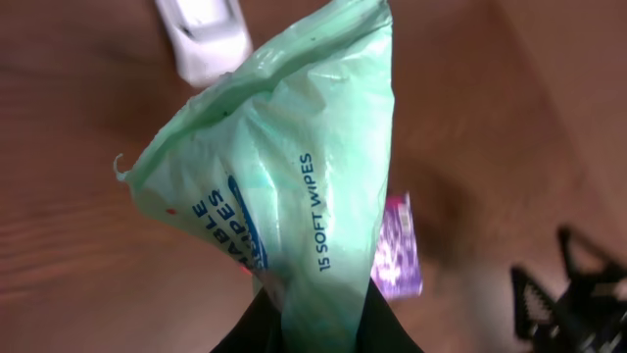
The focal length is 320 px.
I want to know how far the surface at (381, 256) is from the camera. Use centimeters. ~40.6cm.
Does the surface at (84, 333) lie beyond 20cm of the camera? Yes.
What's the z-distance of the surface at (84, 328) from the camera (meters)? ~0.314m.
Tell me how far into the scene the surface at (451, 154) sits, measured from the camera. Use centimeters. ~60.2cm.
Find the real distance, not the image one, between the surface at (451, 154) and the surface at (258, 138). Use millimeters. ~591mm.
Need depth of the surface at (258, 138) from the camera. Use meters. ~0.077m.
